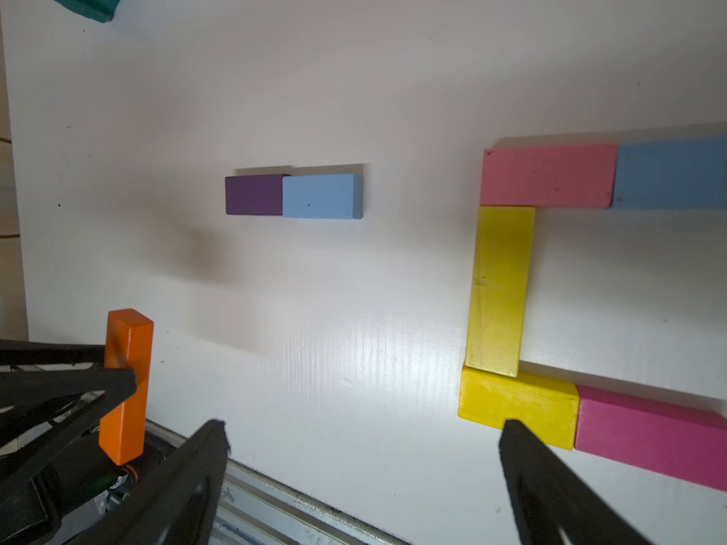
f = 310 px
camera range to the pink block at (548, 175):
16.1 centimetres
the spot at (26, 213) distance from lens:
42.2 centimetres
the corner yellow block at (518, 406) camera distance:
17.6 centimetres
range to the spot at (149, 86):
29.8 centimetres
